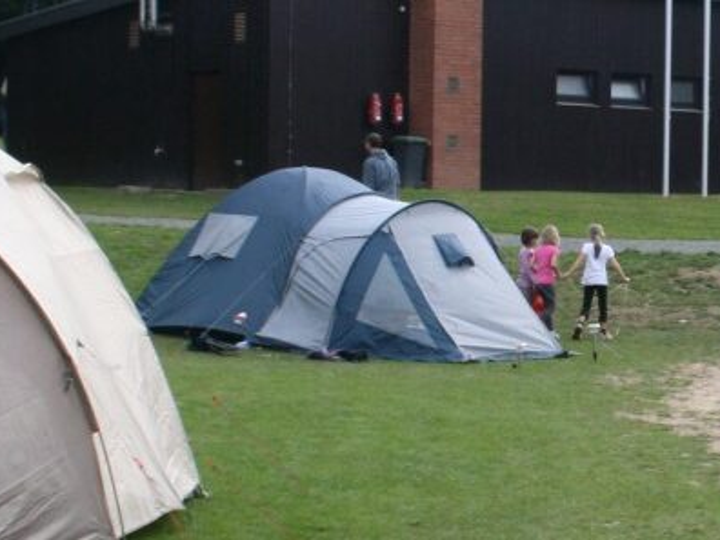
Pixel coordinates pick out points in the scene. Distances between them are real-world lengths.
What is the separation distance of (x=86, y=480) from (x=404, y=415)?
4.97 metres

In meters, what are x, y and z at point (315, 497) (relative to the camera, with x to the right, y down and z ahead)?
(-0.19, 1.03, 11.41)

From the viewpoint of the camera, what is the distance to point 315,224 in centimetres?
1959

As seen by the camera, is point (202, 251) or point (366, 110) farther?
point (366, 110)

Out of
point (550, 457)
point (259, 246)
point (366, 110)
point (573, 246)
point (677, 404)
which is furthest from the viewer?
point (366, 110)

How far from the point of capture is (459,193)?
31021 mm

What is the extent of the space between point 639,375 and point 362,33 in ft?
46.5

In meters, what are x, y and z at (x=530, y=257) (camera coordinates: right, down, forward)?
(1.39, -0.11, 20.66)

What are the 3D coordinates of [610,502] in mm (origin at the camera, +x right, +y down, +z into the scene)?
(1126, 1061, 11296)

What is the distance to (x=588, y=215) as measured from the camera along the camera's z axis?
28.6 meters

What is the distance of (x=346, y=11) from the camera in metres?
31.5

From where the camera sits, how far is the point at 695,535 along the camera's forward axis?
34.2 feet

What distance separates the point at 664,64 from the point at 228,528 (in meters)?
22.7

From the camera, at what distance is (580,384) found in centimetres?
1714

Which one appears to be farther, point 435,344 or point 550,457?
point 435,344

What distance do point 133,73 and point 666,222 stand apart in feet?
29.8

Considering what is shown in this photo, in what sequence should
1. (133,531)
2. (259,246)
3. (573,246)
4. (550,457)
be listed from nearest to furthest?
1. (133,531)
2. (550,457)
3. (259,246)
4. (573,246)

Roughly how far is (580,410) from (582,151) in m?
17.4

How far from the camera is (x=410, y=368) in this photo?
18.1 m

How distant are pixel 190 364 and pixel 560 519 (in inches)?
284

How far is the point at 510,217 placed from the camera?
28.1 meters

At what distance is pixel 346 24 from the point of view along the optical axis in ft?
104

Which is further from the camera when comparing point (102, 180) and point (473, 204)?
point (102, 180)
